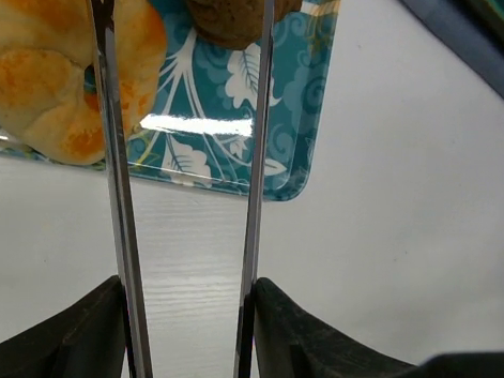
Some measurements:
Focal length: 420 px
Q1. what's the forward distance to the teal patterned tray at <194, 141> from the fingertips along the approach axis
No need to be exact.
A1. 15 cm

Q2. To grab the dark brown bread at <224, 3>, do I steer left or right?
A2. right

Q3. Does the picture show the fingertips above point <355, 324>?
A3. yes

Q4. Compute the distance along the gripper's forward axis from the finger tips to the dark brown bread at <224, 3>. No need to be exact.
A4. 16 cm

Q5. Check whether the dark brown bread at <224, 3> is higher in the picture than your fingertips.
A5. yes

